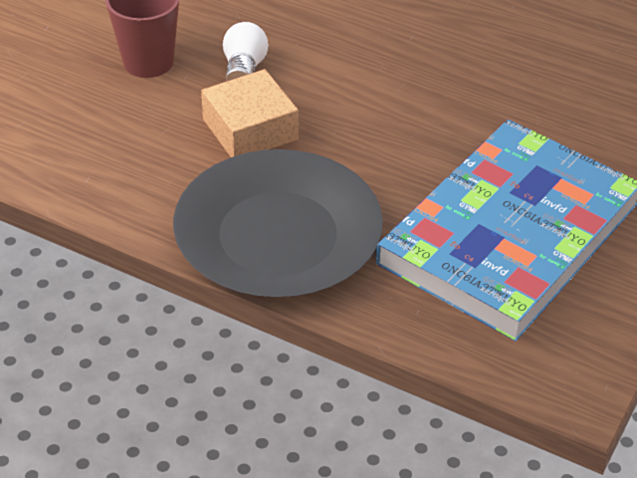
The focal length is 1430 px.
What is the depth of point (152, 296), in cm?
216.0
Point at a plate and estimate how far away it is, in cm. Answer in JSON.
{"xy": [278, 222], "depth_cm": 122.7}
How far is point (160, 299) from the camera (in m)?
2.16
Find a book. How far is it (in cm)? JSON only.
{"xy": [509, 228], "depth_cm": 119.7}
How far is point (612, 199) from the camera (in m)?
1.22
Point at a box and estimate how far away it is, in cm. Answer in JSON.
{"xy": [250, 114], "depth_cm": 127.8}
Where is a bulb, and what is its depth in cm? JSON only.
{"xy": [244, 49], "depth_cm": 134.5}
